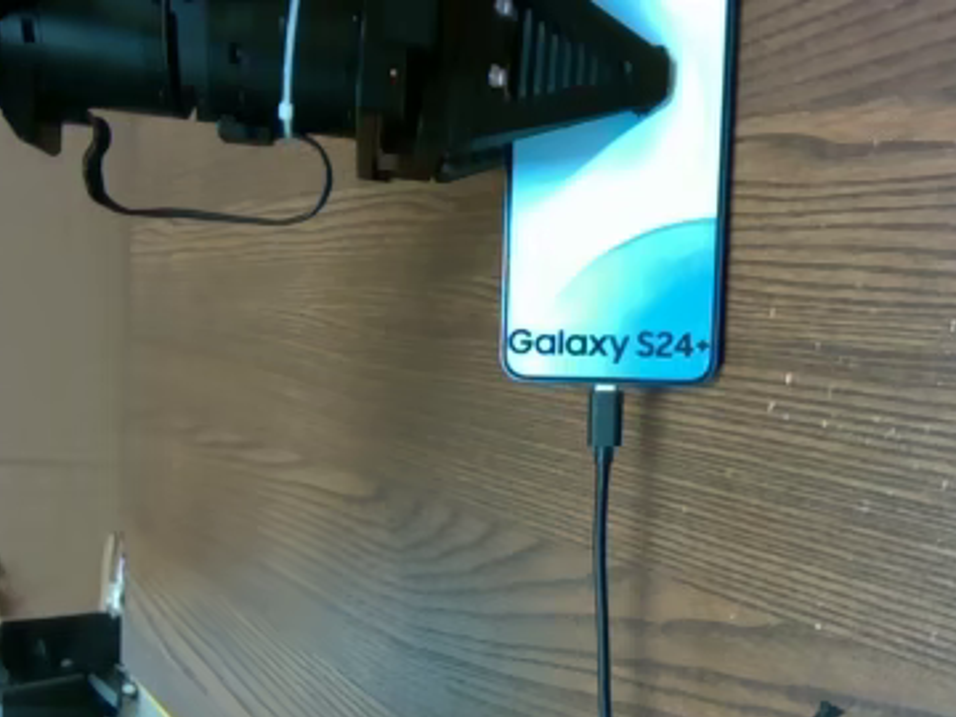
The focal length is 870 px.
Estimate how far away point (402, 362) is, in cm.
45.6
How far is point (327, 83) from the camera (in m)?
0.262
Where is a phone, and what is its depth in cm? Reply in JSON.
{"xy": [622, 176], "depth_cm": 30.7}
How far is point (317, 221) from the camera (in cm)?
52.3
